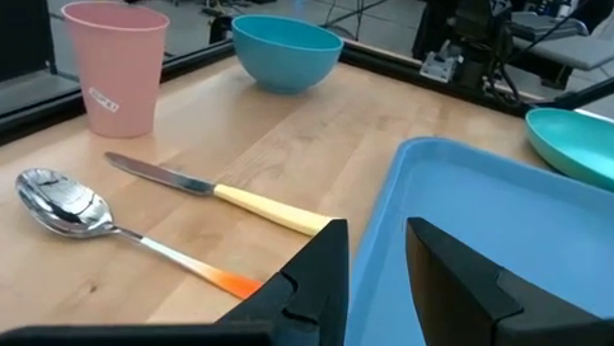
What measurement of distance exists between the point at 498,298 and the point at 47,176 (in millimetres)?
296

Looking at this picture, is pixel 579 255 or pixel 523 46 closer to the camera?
pixel 579 255

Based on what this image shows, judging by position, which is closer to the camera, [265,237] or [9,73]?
[265,237]

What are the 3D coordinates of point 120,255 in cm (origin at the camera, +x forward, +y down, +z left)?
(27.2, 5.2, 11.9)

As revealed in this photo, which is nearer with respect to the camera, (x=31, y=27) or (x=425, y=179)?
(x=425, y=179)

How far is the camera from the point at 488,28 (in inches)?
24.06

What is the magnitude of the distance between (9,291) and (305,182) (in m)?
0.225

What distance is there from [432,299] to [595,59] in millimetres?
1333

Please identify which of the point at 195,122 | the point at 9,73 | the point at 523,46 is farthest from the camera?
the point at 9,73

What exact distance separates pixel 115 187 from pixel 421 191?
27.5 cm

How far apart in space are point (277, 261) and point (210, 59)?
41.6 centimetres

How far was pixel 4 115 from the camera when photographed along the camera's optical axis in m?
0.355

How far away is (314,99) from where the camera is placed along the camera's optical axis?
0.561 m

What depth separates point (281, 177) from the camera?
0.382 metres

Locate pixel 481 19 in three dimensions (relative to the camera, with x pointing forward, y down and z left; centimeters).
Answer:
(60.3, -23.5, -26.7)

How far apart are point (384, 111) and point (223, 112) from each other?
230 millimetres

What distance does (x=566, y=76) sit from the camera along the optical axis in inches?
42.24

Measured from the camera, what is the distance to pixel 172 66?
536 millimetres

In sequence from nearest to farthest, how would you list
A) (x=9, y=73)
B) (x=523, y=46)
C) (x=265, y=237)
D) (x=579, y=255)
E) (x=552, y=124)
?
(x=265, y=237)
(x=579, y=255)
(x=552, y=124)
(x=523, y=46)
(x=9, y=73)

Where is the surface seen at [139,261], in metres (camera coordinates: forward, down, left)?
(0.270, 0.056, 0.106)

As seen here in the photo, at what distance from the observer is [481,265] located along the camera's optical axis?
0.075 m

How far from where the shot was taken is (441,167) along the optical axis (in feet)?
1.519

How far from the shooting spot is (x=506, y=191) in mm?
449
